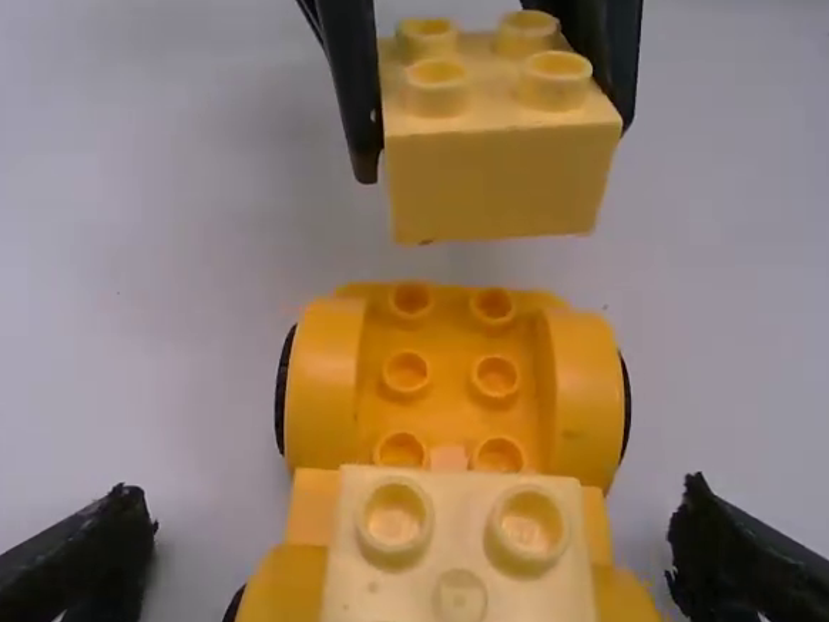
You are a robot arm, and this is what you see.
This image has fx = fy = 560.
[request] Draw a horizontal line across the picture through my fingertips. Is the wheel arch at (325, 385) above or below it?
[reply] above
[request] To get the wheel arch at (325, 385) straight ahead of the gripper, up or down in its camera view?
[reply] up
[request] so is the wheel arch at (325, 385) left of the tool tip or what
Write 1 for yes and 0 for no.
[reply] 1
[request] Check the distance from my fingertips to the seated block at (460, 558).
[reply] 0.029m
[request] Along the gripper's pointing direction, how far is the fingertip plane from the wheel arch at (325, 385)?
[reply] 0.007m
